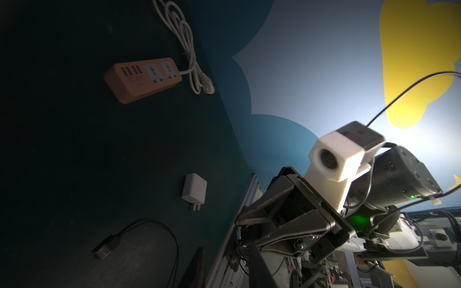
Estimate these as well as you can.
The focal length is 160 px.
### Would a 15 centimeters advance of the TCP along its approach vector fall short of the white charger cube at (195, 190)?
yes

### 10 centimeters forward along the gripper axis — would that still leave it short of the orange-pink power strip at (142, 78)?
yes

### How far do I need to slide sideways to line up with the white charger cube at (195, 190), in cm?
6.7 centimeters to the left

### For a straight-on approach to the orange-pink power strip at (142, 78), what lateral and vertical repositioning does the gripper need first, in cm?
14.4 centimeters to the left; 7.4 centimeters up

